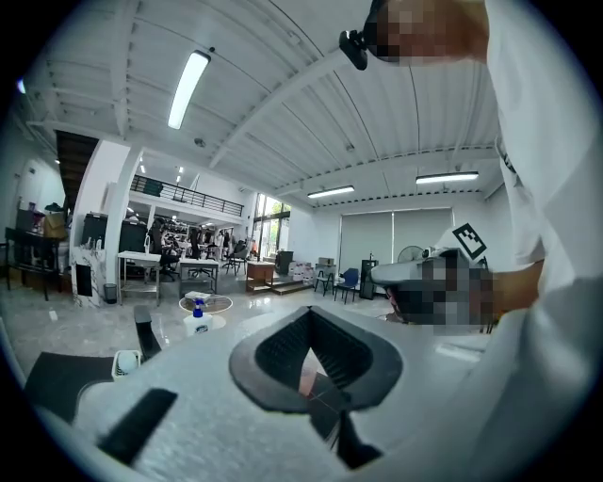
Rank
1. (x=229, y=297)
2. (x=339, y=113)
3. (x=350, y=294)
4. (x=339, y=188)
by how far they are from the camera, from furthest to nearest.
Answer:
1. (x=350, y=294)
2. (x=339, y=188)
3. (x=229, y=297)
4. (x=339, y=113)

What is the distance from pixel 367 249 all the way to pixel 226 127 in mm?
4706

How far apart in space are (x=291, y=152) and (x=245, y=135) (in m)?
0.882

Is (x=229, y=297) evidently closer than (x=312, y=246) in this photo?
Yes

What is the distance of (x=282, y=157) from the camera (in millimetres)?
2569

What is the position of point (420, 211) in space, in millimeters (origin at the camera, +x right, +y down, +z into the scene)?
(3416, -819, 3505)

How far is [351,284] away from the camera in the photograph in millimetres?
3436

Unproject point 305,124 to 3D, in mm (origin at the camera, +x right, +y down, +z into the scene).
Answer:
(6, -1653, 1730)

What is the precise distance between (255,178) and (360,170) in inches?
100.75

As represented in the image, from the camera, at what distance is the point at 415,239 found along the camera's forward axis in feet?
11.686

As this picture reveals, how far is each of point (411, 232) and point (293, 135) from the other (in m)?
4.019

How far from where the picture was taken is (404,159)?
2012 mm

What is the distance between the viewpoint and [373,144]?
1952 mm

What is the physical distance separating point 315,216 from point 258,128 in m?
3.796

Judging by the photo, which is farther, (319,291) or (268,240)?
(268,240)

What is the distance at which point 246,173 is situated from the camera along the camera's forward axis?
3209 mm

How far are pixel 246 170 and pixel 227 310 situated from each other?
119.55 inches

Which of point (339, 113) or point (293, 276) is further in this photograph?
point (293, 276)

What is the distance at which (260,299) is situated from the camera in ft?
9.425

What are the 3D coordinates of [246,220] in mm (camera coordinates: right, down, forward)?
(-2358, -729, 5428)

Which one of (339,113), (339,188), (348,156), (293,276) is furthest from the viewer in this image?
(293,276)

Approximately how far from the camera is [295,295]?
351.7 cm

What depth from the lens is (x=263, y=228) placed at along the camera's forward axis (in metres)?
5.369
